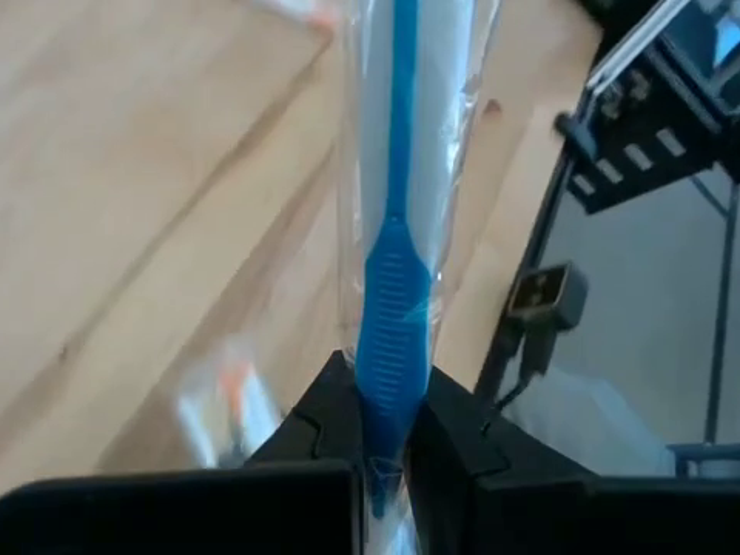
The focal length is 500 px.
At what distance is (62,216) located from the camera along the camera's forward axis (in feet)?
0.801

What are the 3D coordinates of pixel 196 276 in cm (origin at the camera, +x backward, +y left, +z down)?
(-27.4, 9.8, 0.0)

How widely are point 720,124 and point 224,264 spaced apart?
68.2 centimetres

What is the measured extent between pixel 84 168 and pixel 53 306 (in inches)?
3.00

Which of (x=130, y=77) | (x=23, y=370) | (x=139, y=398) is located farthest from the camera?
(x=130, y=77)

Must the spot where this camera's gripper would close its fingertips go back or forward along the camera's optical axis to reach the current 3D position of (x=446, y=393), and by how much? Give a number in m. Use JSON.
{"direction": "back", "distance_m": 0.026}

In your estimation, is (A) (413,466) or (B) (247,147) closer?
(A) (413,466)

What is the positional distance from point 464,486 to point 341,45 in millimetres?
380

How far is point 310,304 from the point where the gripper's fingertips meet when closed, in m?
0.203

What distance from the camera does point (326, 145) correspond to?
1.142 ft

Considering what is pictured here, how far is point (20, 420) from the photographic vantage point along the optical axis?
213 millimetres

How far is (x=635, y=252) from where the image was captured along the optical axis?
2.092 metres

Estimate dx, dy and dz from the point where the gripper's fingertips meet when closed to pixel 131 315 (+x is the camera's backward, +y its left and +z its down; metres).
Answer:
(-0.140, 0.126, -0.001)

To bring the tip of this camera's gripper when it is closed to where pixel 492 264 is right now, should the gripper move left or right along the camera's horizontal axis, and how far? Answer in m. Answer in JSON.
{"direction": "right", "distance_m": 0.095}

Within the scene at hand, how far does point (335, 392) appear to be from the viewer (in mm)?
82

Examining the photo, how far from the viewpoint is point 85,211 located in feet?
0.823

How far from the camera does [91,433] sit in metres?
0.227

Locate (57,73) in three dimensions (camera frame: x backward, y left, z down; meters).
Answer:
(-0.261, 0.171, -0.112)

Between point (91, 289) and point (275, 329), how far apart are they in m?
0.101

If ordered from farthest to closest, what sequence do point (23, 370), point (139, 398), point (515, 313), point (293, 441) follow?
point (515, 313), point (139, 398), point (23, 370), point (293, 441)

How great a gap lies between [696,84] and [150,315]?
28.16 inches

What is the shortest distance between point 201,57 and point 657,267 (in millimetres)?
2256

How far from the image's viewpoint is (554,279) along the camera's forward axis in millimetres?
374

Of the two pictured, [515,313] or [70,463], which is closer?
[70,463]

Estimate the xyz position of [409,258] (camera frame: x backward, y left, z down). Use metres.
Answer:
(-0.073, -0.006, -0.003)

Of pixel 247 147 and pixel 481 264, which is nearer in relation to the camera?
pixel 247 147

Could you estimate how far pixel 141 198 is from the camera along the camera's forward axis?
0.269 m
